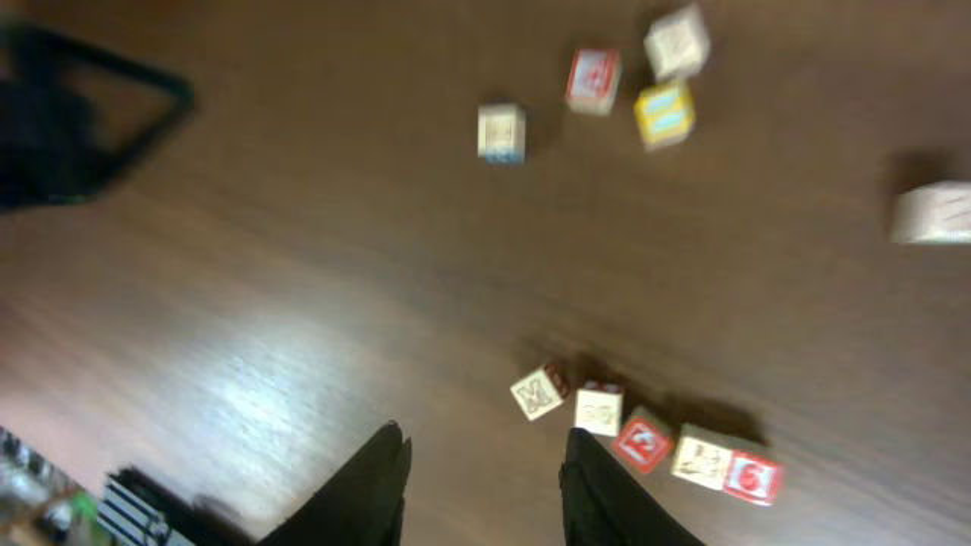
Query: If someone meant to list the pale block @ [935, 205] and the yellow-faced cube @ [662, 108] from right to left but mistakenly went left to right, which would they name first, the pale block @ [935, 205] or the yellow-faced cube @ [662, 108]?
Result: The yellow-faced cube
Query: Approaching the pale block @ [935, 205] to sweep it over to the yellow-faced cube @ [662, 108]: come at it from the left or right, in camera terms?
Result: Right
Query: Sweeping upward from the bottom border of the picture, would the pale block @ [935, 205] be reached after the yellow-faced cube @ [662, 108]?
Result: No
